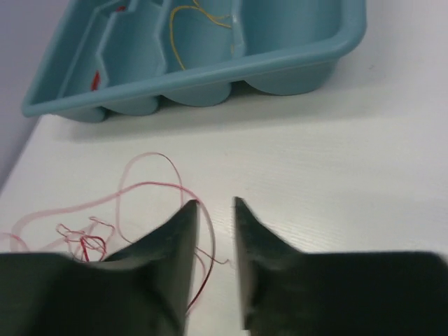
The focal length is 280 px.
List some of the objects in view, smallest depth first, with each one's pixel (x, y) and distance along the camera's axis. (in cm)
1. red wire: [86, 241]; 40.3 cm
2. teal plastic tray: [103, 57]; 43.6 cm
3. small red part: [96, 80]; 53.4 cm

